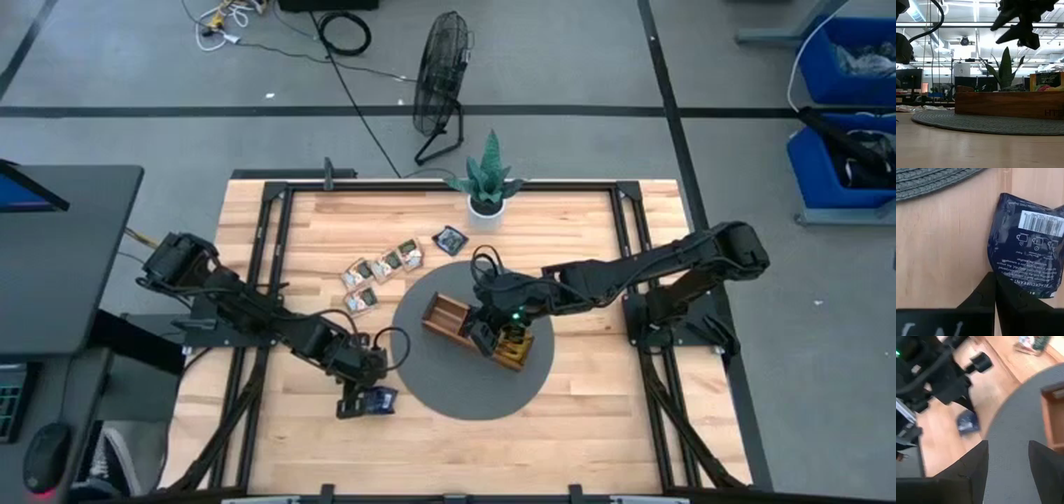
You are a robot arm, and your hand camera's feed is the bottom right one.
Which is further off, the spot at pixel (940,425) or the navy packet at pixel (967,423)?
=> The spot at pixel (940,425)
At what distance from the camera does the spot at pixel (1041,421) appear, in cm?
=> Approx. 26 centimeters
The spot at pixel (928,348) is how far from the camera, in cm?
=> Approx. 24 centimeters
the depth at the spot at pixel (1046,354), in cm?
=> Approx. 29 centimeters
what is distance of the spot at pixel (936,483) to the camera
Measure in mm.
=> Approx. 35 millimeters
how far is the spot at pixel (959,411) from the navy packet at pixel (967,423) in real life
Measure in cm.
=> Approx. 6 centimeters
